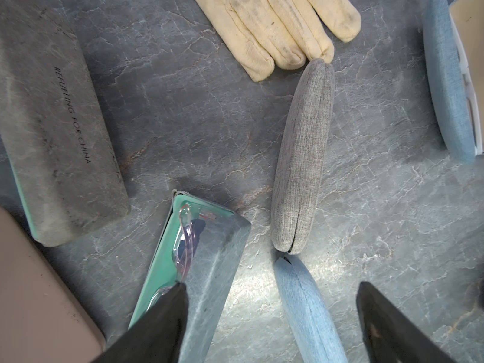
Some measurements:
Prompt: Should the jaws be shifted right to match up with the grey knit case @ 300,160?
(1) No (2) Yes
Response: 2

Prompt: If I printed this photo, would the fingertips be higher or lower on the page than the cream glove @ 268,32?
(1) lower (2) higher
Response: 1

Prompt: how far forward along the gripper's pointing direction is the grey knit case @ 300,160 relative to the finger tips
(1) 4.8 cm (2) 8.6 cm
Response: 2

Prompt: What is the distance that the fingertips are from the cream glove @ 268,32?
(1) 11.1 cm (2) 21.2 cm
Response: 2

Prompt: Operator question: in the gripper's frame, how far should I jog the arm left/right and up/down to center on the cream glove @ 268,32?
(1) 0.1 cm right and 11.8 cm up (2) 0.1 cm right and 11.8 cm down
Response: 1

